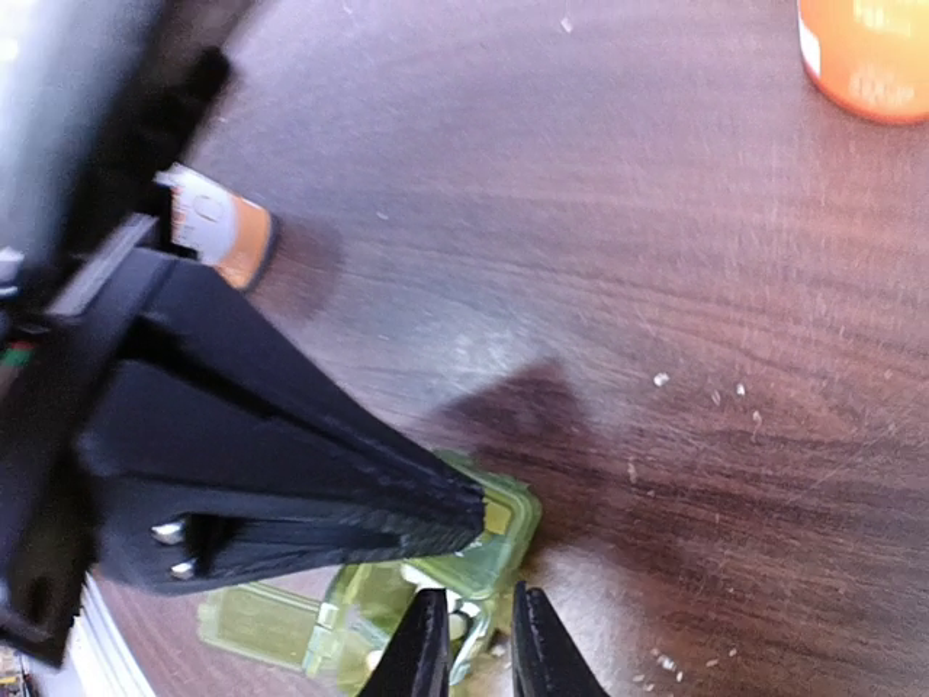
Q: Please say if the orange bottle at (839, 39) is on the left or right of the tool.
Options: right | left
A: right
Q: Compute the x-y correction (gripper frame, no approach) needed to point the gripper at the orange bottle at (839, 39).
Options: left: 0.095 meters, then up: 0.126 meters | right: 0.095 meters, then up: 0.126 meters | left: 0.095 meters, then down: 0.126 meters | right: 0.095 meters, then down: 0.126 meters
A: right: 0.095 meters, then up: 0.126 meters
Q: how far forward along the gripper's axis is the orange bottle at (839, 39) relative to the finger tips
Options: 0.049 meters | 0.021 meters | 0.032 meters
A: 0.049 meters
